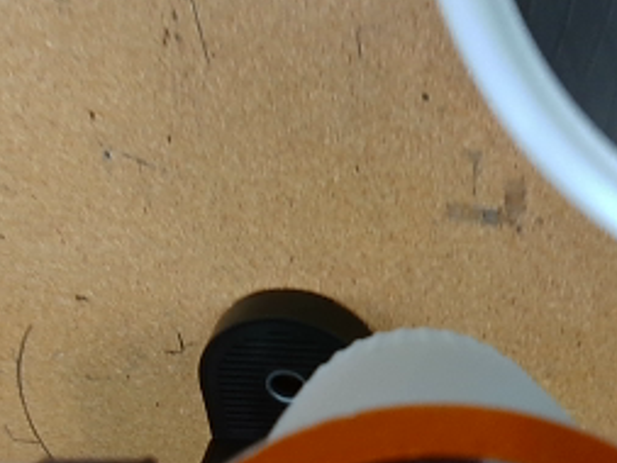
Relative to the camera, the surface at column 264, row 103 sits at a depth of 0.415 meters.
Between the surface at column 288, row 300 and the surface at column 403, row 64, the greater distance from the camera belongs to the surface at column 288, row 300.
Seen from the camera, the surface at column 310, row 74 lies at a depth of 0.399 meters.
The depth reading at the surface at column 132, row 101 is 0.433 meters.
